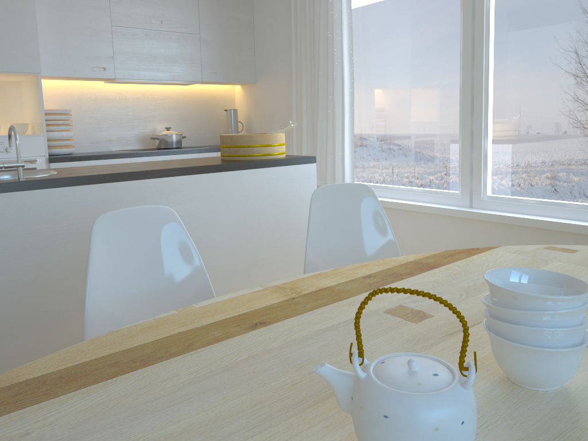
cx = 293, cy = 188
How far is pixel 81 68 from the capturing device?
13.0 feet

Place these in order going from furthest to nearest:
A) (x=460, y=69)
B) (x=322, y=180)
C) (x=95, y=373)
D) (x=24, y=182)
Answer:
1. (x=322, y=180)
2. (x=460, y=69)
3. (x=24, y=182)
4. (x=95, y=373)

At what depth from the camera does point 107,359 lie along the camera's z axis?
91 cm

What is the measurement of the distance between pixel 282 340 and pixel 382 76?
3.23m

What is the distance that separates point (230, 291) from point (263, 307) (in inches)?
59.3

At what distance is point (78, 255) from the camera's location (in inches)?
83.0

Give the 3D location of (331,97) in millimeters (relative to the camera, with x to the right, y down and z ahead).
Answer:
(298, -734, 4092)

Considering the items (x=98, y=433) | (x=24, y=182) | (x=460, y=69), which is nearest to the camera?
(x=98, y=433)

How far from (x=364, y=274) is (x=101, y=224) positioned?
76cm

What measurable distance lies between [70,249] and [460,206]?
2469 millimetres

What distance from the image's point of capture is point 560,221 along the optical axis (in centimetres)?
286

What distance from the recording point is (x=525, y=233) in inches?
121

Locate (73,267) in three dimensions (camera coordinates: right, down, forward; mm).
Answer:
(-910, 326, 2099)

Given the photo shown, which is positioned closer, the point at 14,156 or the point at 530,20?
the point at 530,20

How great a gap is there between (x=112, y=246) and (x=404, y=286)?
83cm

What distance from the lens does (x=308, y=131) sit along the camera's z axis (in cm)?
435

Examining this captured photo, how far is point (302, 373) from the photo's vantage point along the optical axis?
834mm

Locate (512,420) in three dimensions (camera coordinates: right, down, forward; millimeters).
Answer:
(295, 314, 687)

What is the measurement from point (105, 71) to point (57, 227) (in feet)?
7.79

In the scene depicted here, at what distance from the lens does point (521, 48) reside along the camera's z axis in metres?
3.06

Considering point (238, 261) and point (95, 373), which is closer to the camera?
point (95, 373)

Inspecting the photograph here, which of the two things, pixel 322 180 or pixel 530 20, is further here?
pixel 322 180

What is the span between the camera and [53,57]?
383cm
